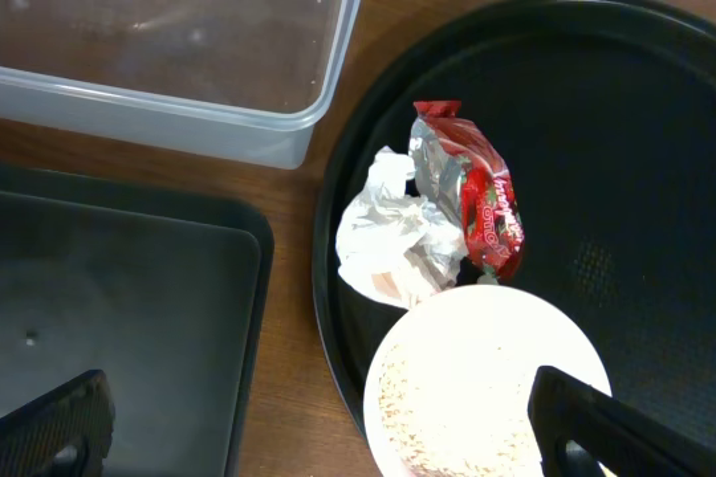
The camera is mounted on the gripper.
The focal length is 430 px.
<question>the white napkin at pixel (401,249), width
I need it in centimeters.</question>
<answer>About 7.0 cm, judging by the image.</answer>
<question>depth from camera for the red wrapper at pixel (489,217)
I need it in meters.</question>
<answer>Roughly 0.236 m.</answer>
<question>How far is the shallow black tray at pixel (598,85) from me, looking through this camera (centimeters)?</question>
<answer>Approximately 29.8 cm.</answer>
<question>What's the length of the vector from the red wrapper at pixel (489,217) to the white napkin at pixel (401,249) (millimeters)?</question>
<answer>I'd say 52 mm.</answer>
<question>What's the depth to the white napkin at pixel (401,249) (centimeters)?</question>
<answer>Approximately 23.5 cm.</answer>
